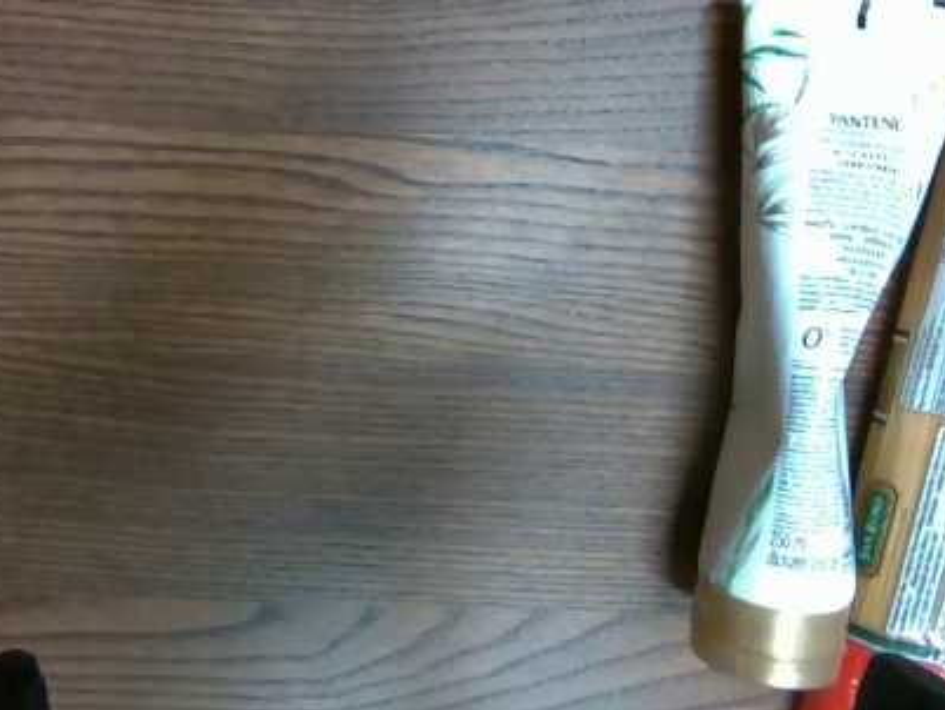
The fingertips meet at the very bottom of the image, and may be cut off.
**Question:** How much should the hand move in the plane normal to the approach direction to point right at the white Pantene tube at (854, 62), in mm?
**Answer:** Shift 121 millimeters to the right and 70 millimeters up.

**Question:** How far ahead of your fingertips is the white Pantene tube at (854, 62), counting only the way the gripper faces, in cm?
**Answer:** 17.3 centimeters along the approach axis.

